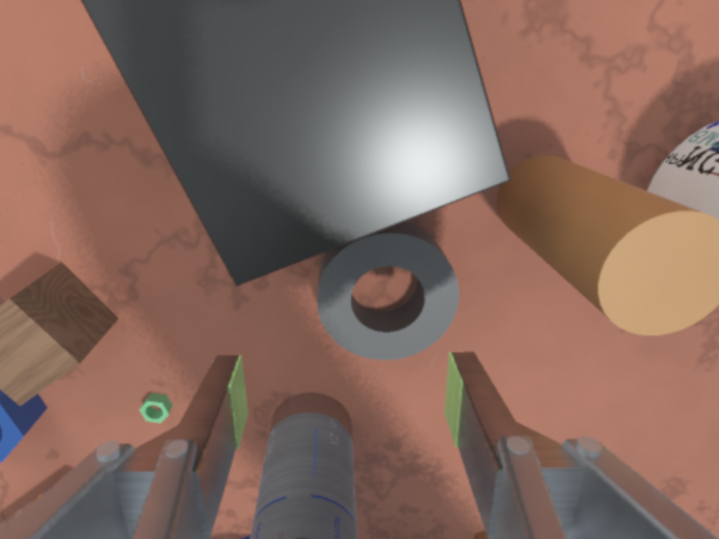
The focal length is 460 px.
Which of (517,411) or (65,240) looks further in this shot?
(517,411)

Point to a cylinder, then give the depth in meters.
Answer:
(621, 244), 0.123 meters

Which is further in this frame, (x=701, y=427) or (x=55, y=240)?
(x=701, y=427)

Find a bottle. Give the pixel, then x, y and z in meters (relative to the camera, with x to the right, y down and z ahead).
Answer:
(306, 497), at (-0.021, 0.089, 0.183)

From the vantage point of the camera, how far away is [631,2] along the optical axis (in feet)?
0.572

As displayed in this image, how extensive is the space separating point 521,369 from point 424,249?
0.313 feet

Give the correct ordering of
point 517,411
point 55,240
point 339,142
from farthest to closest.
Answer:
point 517,411 > point 55,240 > point 339,142

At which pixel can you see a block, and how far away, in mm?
(37,334), 177 mm

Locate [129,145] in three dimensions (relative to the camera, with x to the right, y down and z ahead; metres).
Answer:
(-0.096, -0.052, 0.184)

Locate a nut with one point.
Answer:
(155, 413)

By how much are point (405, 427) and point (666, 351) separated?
0.448ft

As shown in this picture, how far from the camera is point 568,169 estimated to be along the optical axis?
0.171 meters

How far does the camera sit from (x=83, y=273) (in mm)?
206

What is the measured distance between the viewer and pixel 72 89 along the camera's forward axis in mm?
174

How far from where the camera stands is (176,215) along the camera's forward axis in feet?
0.648

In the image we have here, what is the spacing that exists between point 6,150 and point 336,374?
7.03 inches

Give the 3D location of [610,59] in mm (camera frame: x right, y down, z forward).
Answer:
(98, -83, 182)

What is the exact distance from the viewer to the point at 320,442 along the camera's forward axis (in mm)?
210

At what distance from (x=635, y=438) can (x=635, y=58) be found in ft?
0.645

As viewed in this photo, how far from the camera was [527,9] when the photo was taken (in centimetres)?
17.3

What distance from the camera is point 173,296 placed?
0.700 ft
